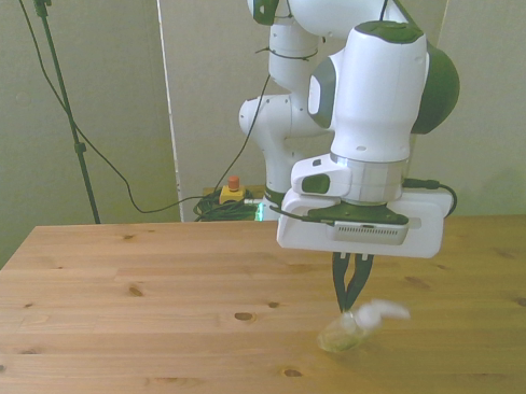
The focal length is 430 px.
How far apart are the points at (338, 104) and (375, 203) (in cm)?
11.9
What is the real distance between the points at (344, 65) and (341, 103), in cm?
3.8
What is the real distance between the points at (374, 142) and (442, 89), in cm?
13.4
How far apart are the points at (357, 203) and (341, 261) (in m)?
0.088
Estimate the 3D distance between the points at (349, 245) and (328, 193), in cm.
8.3
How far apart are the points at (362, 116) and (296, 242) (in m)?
0.170
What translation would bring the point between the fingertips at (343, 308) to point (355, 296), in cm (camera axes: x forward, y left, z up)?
-2.4, -0.9, 1.9
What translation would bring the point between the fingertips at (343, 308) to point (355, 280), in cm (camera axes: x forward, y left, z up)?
-3.6, -0.5, 4.1
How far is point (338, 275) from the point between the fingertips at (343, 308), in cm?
6.2
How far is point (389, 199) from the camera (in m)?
0.476
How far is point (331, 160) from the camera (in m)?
0.489
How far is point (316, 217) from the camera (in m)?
0.521
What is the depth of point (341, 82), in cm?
45.2
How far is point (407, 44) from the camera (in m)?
0.405
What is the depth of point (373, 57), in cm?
41.2
